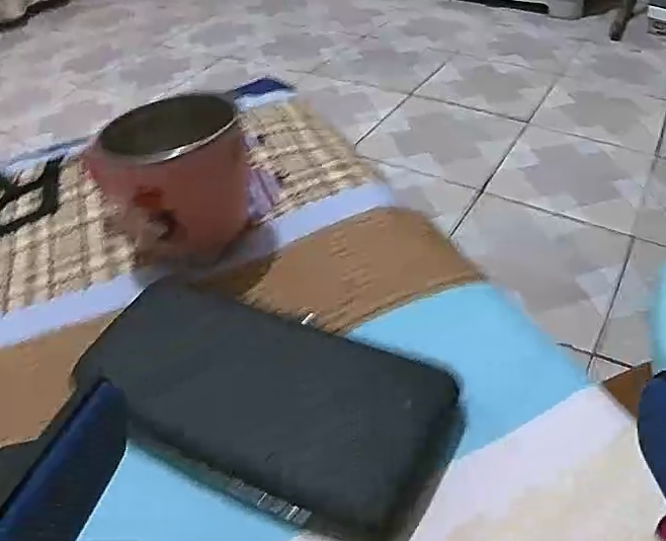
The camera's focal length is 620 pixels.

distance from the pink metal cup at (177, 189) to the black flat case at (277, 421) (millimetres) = 121
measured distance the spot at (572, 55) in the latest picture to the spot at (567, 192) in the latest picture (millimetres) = 713
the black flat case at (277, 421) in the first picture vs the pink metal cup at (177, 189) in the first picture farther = pink metal cup
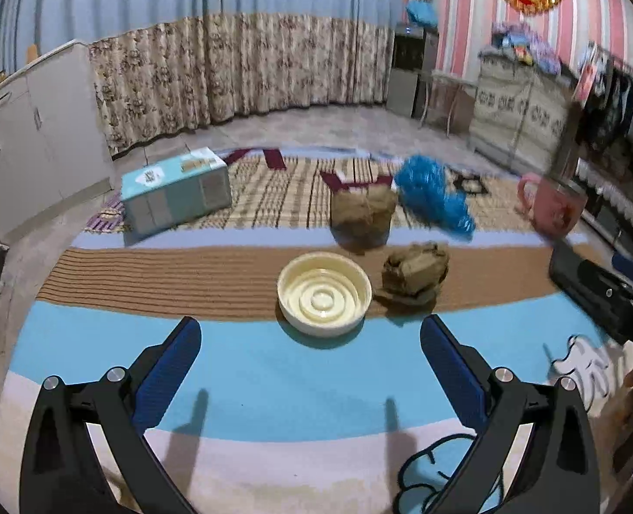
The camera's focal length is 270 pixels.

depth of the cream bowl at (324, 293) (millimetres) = 187
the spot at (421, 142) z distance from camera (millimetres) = 1848
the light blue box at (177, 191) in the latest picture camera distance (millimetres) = 221
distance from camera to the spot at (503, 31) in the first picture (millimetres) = 1774
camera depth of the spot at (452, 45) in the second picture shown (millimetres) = 1801
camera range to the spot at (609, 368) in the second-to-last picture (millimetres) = 834
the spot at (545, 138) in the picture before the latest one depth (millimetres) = 1295
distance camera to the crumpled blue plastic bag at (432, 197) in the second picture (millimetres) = 247
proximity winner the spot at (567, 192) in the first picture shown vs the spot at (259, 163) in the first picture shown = spot at (259, 163) in the first picture shown
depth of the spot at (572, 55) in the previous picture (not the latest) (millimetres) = 1630
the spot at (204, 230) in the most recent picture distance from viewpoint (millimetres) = 234
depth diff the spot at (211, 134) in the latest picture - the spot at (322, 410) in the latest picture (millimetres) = 1647
